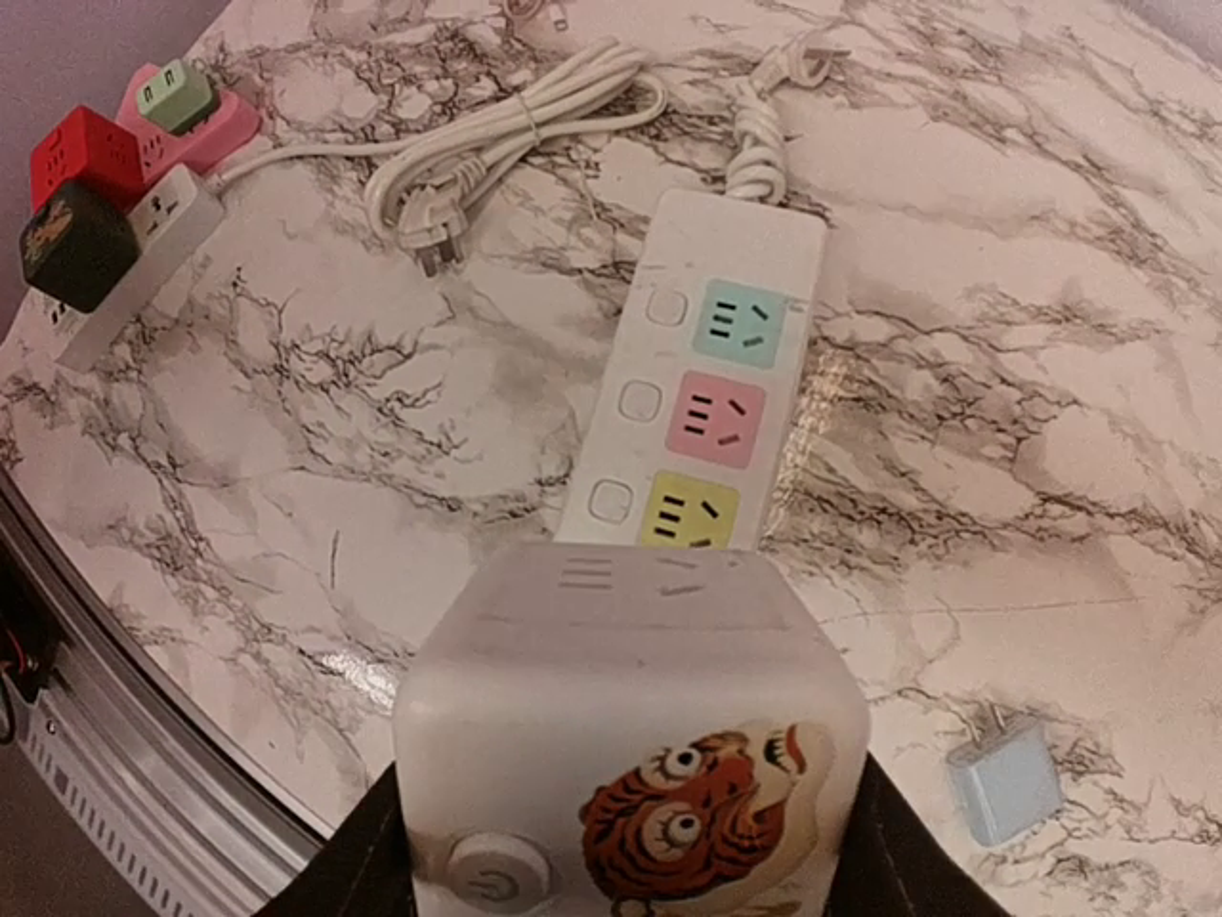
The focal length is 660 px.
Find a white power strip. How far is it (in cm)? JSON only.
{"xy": [690, 428], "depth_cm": 25.8}
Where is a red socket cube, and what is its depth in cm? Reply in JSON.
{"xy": [90, 151], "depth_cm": 30.1}
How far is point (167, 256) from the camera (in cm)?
35.3
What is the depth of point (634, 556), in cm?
11.4
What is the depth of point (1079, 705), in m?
0.231
